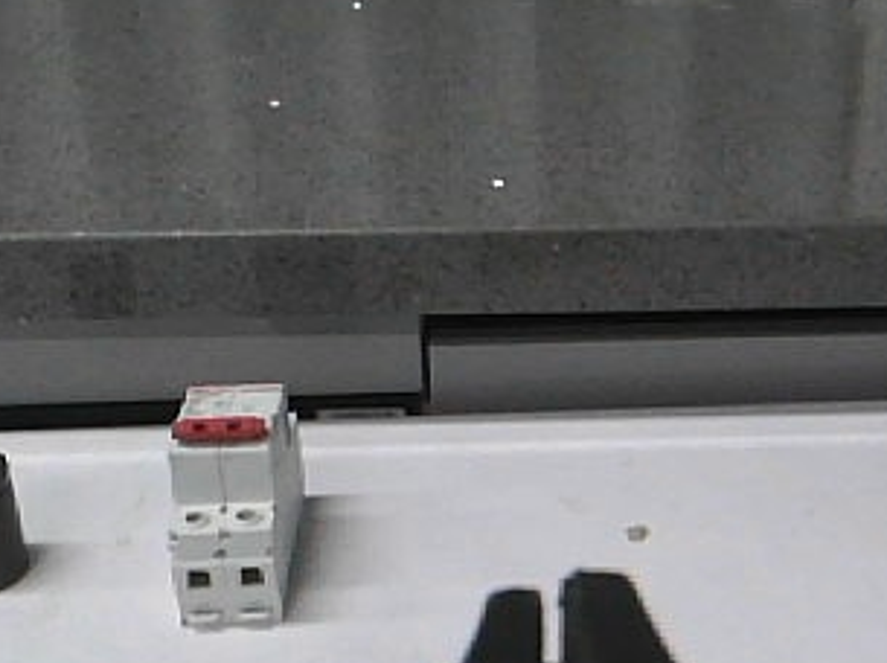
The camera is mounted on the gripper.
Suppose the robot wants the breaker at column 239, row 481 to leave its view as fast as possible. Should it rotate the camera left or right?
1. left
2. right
2. right
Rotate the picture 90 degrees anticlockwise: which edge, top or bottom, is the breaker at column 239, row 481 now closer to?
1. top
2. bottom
2. bottom
